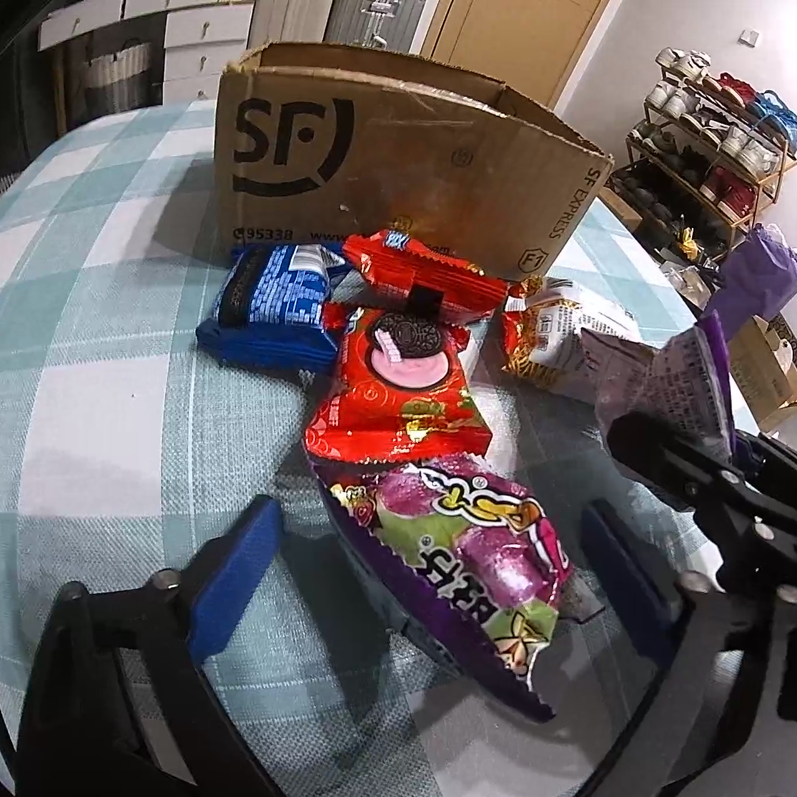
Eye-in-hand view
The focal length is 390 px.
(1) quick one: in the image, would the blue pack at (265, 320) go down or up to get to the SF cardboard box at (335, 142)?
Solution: up
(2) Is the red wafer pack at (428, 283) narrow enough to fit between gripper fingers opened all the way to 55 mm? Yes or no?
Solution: yes
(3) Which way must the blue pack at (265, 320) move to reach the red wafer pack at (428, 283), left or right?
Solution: right
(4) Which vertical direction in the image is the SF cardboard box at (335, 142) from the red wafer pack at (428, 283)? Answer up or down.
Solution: up
